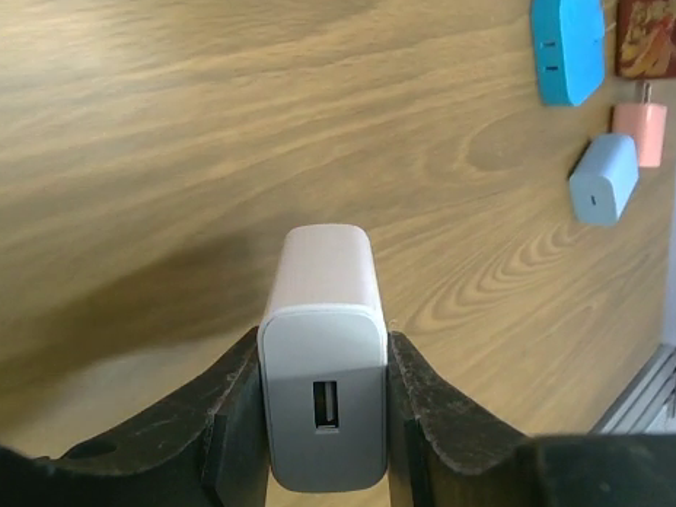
Does the blue adapter at (x=567, y=15) lie farther from the camera than the pale blue charger at (x=603, y=178)? (yes/no)
No
Along the viewing direction, how far away is pixel (x=643, y=265) in cm?
50.2 cm
What is the depth value of pixel (x=364, y=34) in cm?
21.1 cm
